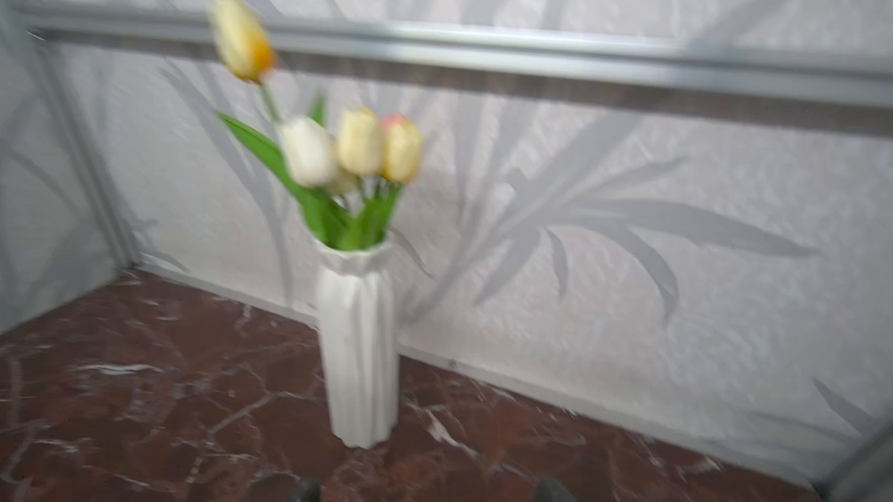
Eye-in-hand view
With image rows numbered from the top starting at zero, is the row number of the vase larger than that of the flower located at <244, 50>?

yes

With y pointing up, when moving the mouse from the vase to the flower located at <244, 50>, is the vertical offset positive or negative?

positive

